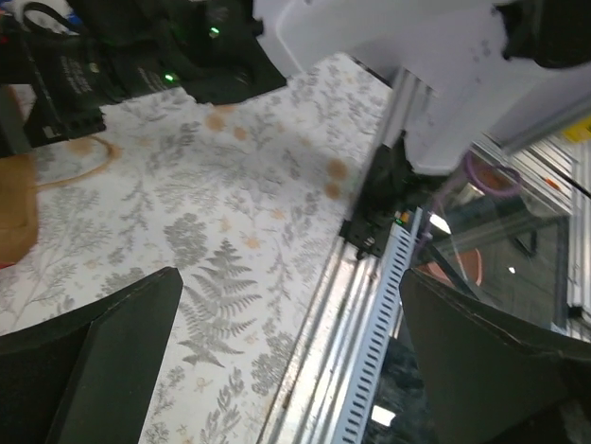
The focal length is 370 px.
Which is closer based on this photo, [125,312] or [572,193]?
[125,312]

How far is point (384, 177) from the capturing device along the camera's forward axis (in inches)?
21.45

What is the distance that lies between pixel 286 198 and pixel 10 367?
1.594 ft

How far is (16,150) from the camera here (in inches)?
11.30

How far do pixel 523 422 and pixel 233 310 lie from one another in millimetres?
415

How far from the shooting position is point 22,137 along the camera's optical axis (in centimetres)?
29.3

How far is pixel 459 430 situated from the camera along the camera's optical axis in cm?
9.5

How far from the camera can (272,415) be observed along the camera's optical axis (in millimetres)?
436

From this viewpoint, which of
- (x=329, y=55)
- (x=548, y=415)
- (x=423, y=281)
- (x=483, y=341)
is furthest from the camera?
(x=329, y=55)

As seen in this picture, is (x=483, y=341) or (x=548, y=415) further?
(x=483, y=341)

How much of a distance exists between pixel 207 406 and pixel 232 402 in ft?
0.093

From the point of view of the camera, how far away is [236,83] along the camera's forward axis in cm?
28.9

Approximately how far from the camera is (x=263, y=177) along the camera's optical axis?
537 mm

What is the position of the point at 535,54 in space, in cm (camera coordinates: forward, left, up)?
(26.8, -17.7, 12.3)

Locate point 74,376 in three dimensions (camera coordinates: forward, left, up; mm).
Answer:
(78, 48, -33)

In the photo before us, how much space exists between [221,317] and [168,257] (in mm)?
98

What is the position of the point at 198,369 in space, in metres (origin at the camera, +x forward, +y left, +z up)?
(0.421, 0.113, -0.170)

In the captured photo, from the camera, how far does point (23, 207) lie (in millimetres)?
397

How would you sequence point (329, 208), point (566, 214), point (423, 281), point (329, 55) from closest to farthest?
point (423, 281), point (329, 55), point (329, 208), point (566, 214)

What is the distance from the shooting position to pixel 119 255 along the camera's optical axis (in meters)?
0.427

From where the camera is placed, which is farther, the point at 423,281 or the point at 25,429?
the point at 423,281

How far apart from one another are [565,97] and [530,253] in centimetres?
29.7

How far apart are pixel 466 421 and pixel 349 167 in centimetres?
53.8
